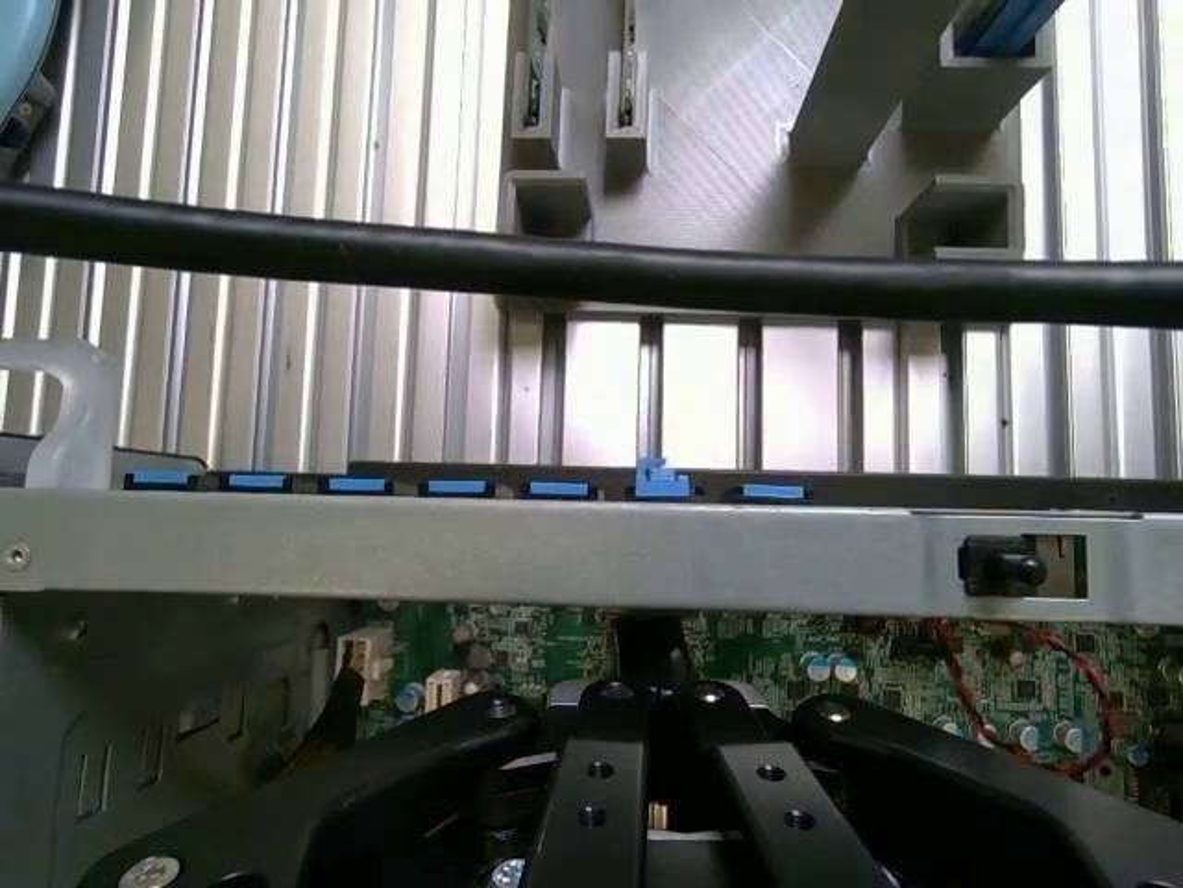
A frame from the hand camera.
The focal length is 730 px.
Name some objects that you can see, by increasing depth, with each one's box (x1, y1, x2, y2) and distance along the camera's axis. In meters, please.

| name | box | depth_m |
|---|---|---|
| gray metal computer chassis | [0, 490, 1183, 623] | 0.113 |
| blue plastic clip | [425, 479, 490, 496] | 0.134 |
| blue plastic clip | [327, 477, 388, 494] | 0.136 |
| blue plastic clip | [527, 481, 592, 500] | 0.137 |
| blue plastic clip | [739, 483, 808, 501] | 0.137 |
| blue plastic clip | [126, 468, 192, 488] | 0.139 |
| blue plastic clip | [226, 474, 287, 492] | 0.140 |
| blue plastic clip | [634, 457, 693, 500] | 0.149 |
| white plastic hook | [0, 340, 118, 488] | 0.153 |
| blue round object | [800, 653, 832, 683] | 0.250 |
| red wire | [926, 620, 1116, 777] | 0.255 |
| green circuit board | [362, 603, 1183, 803] | 0.258 |
| blue round object | [394, 683, 425, 714] | 0.259 |

